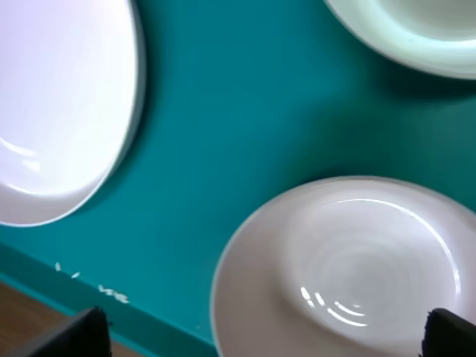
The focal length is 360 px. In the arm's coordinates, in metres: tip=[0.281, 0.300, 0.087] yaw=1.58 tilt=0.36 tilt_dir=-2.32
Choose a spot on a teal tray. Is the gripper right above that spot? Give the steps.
Teal tray: pixel (247, 132)
Going straight down, the gripper lands at: (311, 236)
Error right in the image ≈ -0.034 m
Error up in the image ≈ 0.050 m
Image right, in the arm's axes = (cos(yaw), sin(yaw)) = (cos(1.58), sin(1.58)) = (-0.009, 1.000)
Image up, in the arm's axes = (-sin(yaw), cos(yaw)) = (-1.000, -0.009)
Move = error right * image right + error up * image up = -0.034 * (-0.009, 1.000) + 0.050 * (-1.000, -0.009) = (-0.050, -0.034) m
New position = tip + move = (0.281, 0.300) + (-0.050, -0.034) = (0.231, 0.266) m
Distance to move = sqrt((-0.050)^2 + (-0.034)^2) = 0.060 m
Lined up (within 0.02 m)? 0.060 >= 0.02, so no
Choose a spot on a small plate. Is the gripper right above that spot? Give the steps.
Small plate: pixel (378, 276)
Going straight down, the gripper lands at: (311, 236)
Error right in the image ≈ 0.033 m
Error up in the image ≈ -0.018 m
Image right, in the arm's axes = (cos(yaw), sin(yaw)) = (cos(1.58), sin(1.58)) = (-0.009, 1.000)
Image up, in the arm's axes = (-sin(yaw), cos(yaw)) = (-1.000, -0.009)
Move = error right * image right + error up * image up = 0.033 * (-0.009, 1.000) + (-0.018) * (-1.000, -0.009) = (0.018, 0.033) m
New position = tip + move = (0.281, 0.300) + (0.018, 0.033) = (0.299, 0.333) m
Distance to move = sqrt(0.018^2 + 0.033^2) = 0.038 m
Lined up (within 0.02 m)? 0.038 >= 0.02, so no
